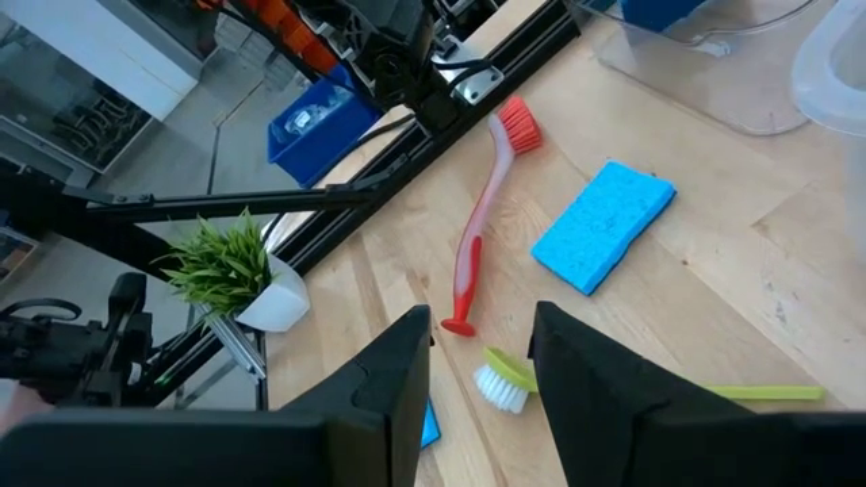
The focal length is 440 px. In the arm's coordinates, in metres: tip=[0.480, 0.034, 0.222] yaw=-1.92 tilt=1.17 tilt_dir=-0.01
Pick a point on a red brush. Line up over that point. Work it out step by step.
Red brush: at (516, 133)
Where the gripper would land: (695, 477)
Gap right in the image ≈ -0.048 m
Gap up in the image ≈ 0.315 m
Image right, in the arm's axes = (cos(yaw), sin(yaw)) = (cos(-1.92), sin(-1.92)) = (-0.342, -0.940)
Image up, in the arm's axes = (-sin(yaw), cos(yaw)) = (0.940, -0.342)
Move = gap right × image right + gap up × image up = -0.048 × (-0.342, -0.940) + 0.315 × (0.940, -0.342) = (0.313, -0.063) m
New position = tip + move = (0.480, 0.034) + (0.313, -0.063) = (0.793, -0.029) m
Length of the move = √(0.313² + (-0.063)²) = 0.319 m
Lined up before the move (within 0.02 m)? 0.319 ≥ 0.02, so no
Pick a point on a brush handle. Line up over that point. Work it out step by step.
Brush handle: at (467, 265)
Where the gripper would land: (695, 477)
Gap right in the image ≈ -0.118 m
Gap up in the image ≈ 0.181 m
Image right, in the arm's axes = (cos(yaw), sin(yaw)) = (cos(-1.92), sin(-1.92)) = (-0.342, -0.940)
Image up, in the arm's axes = (-sin(yaw), cos(yaw)) = (0.940, -0.342)
Move = gap right × image right + gap up × image up = -0.118 × (-0.342, -0.940) + 0.181 × (0.940, -0.342) = (0.210, 0.049) m
New position = tip + move = (0.480, 0.034) + (0.210, 0.049) = (0.690, 0.083) m
Length of the move = √(0.210² + 0.049²) = 0.216 m
Lined up before the move (within 0.02 m)? 0.216 ≥ 0.02, so no
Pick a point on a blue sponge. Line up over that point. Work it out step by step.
Blue sponge: at (582, 248)
Where the gripper would land: (695, 477)
Gap right in the image ≈ -0.019 m
Gap up in the image ≈ 0.161 m
Image right, in the arm's axes = (cos(yaw), sin(yaw)) = (cos(-1.92), sin(-1.92)) = (-0.342, -0.940)
Image up, in the arm's axes = (-sin(yaw), cos(yaw)) = (0.940, -0.342)
Move = gap right × image right + gap up × image up = -0.019 × (-0.342, -0.940) + 0.161 × (0.940, -0.342) = (0.158, -0.037) m
New position = tip + move = (0.480, 0.034) + (0.158, -0.037) = (0.638, -0.003) m
Length of the move = √(0.158² + (-0.037)²) = 0.162 m
Lined up before the move (within 0.02 m)? 0.162 ≥ 0.02, so no
